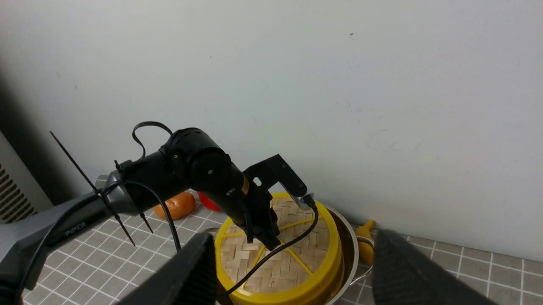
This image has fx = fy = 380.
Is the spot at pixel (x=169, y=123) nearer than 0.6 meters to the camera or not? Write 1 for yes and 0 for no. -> 0
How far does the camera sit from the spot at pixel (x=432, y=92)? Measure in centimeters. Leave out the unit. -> 56.4
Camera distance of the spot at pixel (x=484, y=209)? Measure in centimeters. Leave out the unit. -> 65.2
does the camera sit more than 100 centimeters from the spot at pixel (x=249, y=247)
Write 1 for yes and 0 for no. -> 0
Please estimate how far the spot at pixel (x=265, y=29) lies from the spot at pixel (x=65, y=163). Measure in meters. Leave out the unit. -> 0.880
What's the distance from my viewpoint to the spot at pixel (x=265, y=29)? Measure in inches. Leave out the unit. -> 24.2
